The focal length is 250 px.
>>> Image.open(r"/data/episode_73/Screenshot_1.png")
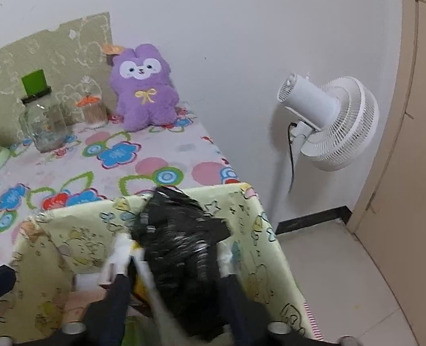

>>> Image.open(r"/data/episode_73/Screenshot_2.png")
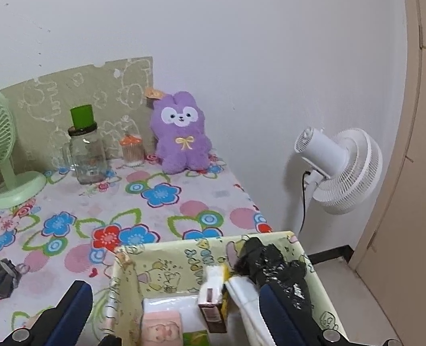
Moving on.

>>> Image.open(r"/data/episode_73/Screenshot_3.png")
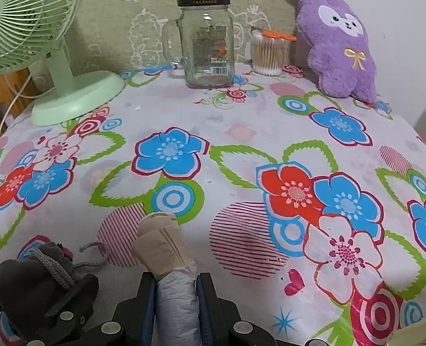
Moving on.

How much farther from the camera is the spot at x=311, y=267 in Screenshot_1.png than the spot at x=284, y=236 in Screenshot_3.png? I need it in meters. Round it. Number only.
0.89
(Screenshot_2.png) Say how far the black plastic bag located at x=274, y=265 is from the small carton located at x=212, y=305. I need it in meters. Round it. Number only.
0.07
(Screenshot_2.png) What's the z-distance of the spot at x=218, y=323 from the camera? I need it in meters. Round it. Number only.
0.22
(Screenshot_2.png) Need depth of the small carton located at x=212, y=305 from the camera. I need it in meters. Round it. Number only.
0.20
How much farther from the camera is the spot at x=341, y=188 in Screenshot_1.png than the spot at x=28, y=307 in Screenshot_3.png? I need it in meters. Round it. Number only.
1.05
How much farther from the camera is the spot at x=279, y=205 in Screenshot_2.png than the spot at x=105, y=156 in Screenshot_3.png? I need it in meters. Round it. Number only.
0.71
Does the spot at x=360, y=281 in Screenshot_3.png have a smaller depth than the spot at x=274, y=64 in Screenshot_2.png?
Yes.
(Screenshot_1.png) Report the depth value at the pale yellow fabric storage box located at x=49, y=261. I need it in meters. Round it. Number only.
0.17
